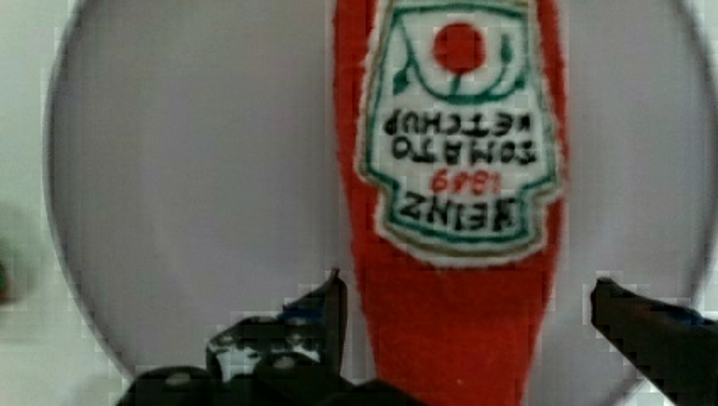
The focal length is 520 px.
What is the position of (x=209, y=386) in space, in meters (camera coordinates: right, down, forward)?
(-0.028, 0.034, 0.096)

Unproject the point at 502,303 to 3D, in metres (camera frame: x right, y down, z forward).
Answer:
(0.041, 0.032, 0.156)

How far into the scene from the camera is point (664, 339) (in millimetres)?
132

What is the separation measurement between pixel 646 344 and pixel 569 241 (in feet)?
0.21

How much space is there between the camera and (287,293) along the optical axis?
0.20 m

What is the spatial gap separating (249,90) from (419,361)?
11.0 centimetres

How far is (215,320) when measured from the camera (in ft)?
0.64

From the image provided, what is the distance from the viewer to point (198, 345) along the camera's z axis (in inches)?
7.58

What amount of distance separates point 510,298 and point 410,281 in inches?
1.18

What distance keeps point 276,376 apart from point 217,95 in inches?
4.76

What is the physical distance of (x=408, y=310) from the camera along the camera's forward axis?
0.523 ft

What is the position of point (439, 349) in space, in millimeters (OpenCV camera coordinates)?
(23, 46, 159)

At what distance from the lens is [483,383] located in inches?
6.25

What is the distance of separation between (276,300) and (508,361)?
0.09m

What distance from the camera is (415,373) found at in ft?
0.53

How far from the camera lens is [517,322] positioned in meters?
0.16

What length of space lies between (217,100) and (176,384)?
0.12m

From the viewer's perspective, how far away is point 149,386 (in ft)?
0.31
